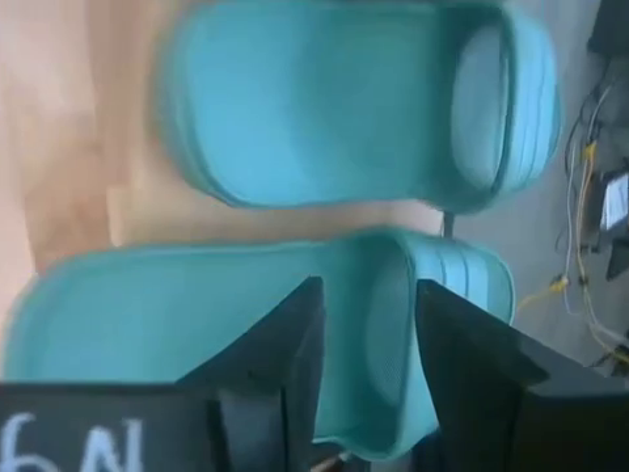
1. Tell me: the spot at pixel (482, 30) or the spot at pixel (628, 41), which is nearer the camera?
spot at pixel (482, 30)
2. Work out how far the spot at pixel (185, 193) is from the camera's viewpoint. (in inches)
13.3
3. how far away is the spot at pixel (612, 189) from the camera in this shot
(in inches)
104.4
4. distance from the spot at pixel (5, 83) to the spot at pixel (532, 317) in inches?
119.3
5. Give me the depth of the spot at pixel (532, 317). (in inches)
107.9
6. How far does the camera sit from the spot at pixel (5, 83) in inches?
10.1
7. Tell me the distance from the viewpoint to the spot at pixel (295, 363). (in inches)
2.7
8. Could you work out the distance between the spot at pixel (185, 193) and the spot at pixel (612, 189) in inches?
121.5
